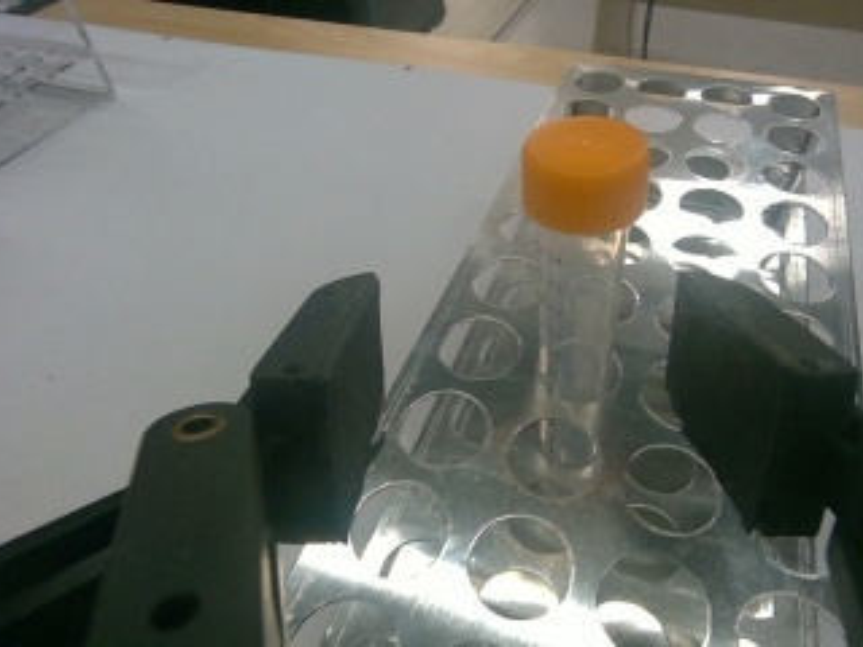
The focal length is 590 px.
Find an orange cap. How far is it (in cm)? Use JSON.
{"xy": [586, 152], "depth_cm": 9.4}
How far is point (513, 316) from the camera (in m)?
0.146
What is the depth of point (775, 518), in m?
0.080
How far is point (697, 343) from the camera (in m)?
0.094
